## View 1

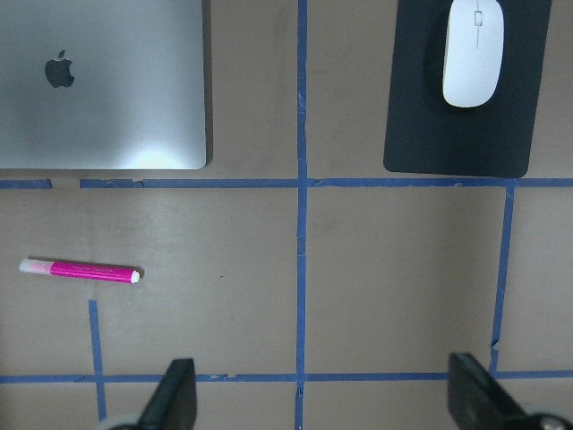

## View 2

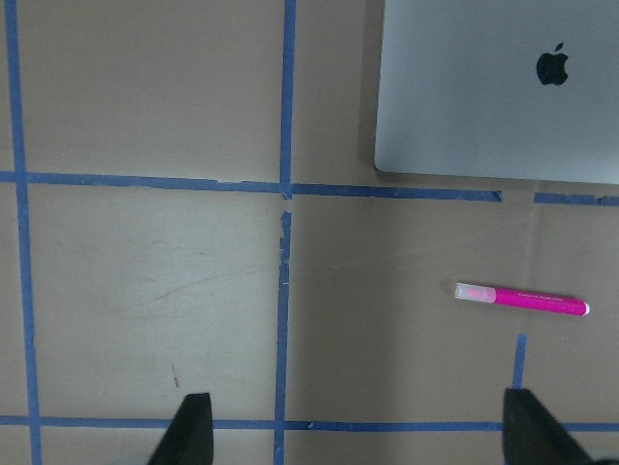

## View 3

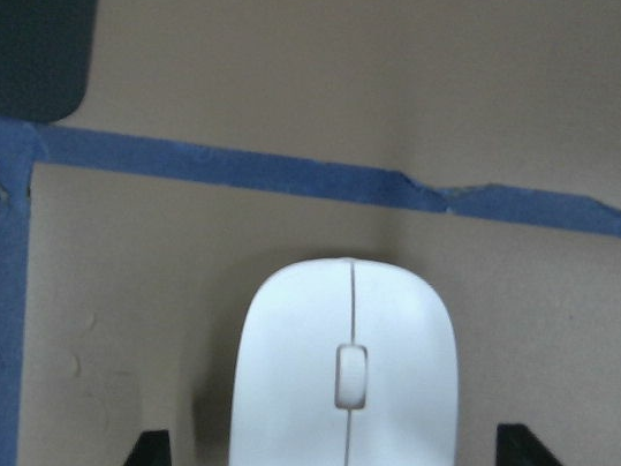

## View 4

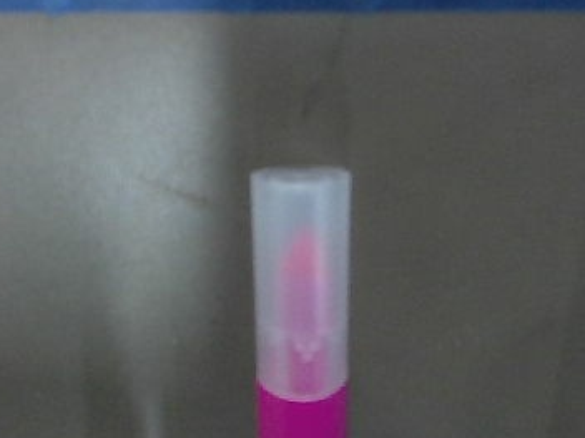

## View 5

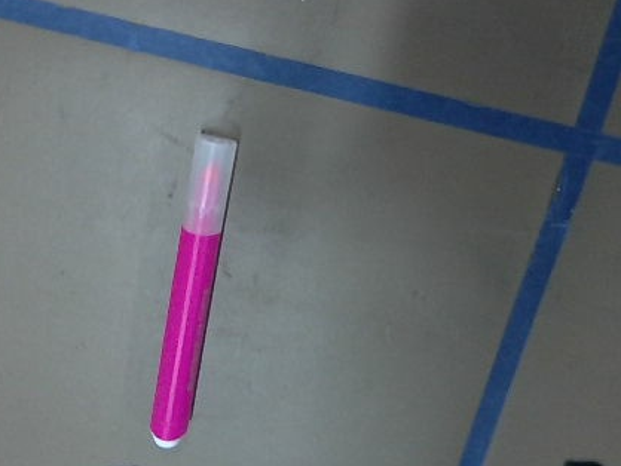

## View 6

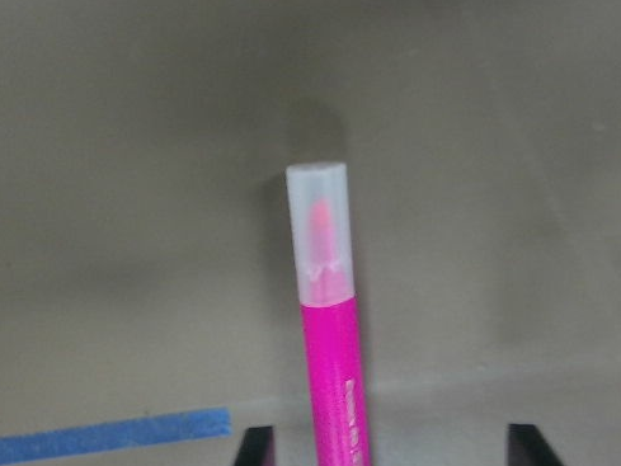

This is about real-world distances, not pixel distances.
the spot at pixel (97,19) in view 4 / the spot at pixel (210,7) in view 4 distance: 1.8 cm
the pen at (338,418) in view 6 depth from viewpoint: 16.8 cm
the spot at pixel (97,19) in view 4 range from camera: 12.0 cm
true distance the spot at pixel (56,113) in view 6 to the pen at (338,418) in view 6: 11.5 cm
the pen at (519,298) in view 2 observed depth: 46.1 cm
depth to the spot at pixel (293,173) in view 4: 12.5 cm
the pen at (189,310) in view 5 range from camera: 27.0 cm
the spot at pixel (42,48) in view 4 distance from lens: 12.1 cm
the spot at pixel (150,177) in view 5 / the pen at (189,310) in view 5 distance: 5.4 cm
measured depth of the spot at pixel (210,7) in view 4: 12.0 cm
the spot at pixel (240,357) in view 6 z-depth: 17.7 cm
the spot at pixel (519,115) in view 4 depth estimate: 12.5 cm
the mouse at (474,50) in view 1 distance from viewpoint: 42.5 cm
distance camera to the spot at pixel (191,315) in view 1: 49.6 cm
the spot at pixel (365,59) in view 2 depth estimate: 42.9 cm
